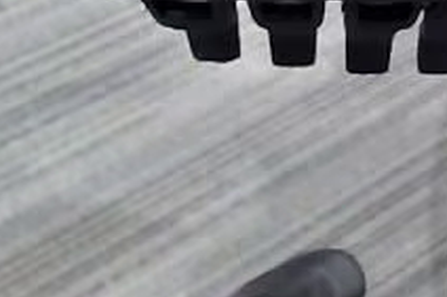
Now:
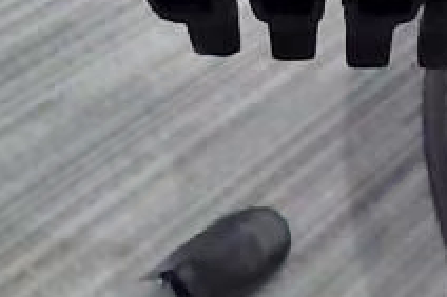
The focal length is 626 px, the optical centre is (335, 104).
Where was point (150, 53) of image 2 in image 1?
[246, 79]
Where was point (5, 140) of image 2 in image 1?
[100, 150]
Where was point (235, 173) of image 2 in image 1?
[316, 210]
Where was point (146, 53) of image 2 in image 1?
[242, 78]
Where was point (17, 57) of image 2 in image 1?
[121, 72]
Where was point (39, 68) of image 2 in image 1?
[139, 84]
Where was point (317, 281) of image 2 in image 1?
out of view
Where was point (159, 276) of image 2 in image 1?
out of view
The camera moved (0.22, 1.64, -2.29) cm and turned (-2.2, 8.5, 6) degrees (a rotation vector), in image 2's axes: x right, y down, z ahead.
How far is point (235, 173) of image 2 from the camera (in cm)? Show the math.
Match in image 1: (316, 210)
Lens distortion: small
Without the rotation = (316, 210) rotated by (2.2, -8.5, -6) degrees = (233, 193)
Parallax in y = 193 − 173 = 20 px
Pixels from centre = 193 − 104 = 89 px
Depth = (focal length × move down − pixels from centre × move ahead) / parallax = (626 × 1.64 − 89 × (-2.29)) / 20 = (1026.64 − (-203.81)) / 20 = 1230.45 / 20 = 61.5 cm
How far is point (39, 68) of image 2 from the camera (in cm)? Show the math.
Match in image 1: (139, 84)
Lens distortion: small
Without the rotation = (139, 84) rotated by (2.2, -8.5, -6) degrees = (29, 85)
Parallax in y = 85 − 68 = 17 px
Pixels from centre = 85 − 104 = -19 px
Depth = (focal length × move down − pixels from centre × move ahead) / parallax = (626 × 1.64 − (-19) × (-2.29)) / 17 = (1026.64 − 43.51) / 17 = 983.13 / 17 = 57.8 cm
